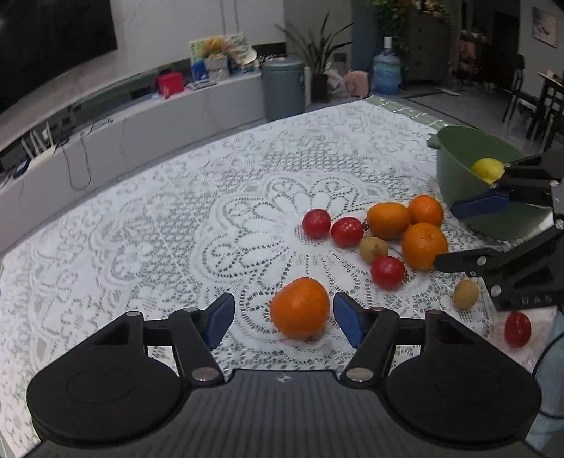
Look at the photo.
[request] If the green bowl at pixel x=461, y=145 were pushed to the right in the image, would it end up nearer the photo's centre?
A) yes B) no
[reply] B
[request] Would pulling the small brown fruit at pixel x=373, y=247 to the right bring it closer to the centre of the photo?
A) no B) yes
[reply] A
